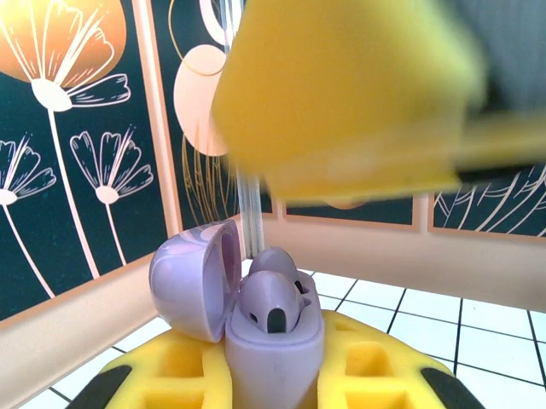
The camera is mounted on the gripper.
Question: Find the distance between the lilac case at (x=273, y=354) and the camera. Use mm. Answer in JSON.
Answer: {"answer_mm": 59}

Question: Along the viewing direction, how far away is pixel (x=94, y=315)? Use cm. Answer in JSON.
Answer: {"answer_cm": 57}

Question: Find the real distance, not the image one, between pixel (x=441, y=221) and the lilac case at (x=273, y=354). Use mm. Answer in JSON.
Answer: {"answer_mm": 721}

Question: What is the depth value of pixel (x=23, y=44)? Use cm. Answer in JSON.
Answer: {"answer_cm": 46}

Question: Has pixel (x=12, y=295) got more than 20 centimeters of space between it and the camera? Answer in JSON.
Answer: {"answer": true}

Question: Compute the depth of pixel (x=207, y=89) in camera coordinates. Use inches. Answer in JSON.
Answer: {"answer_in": 30}

